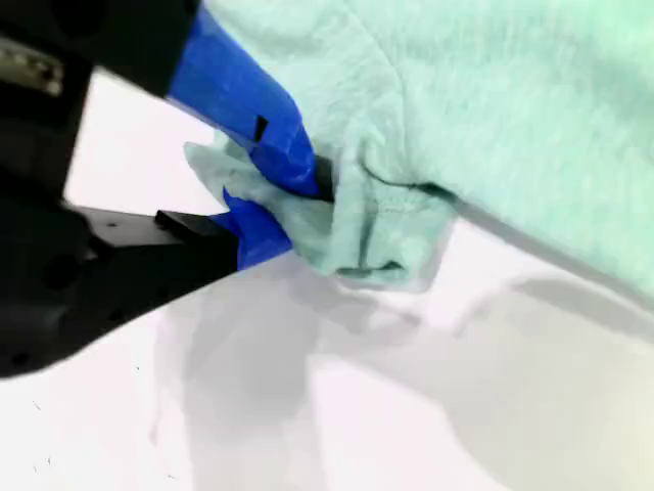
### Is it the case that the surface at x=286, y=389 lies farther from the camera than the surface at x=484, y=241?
Yep.

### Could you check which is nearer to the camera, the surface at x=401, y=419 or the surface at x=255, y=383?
The surface at x=401, y=419.

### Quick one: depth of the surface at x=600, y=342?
65 mm.

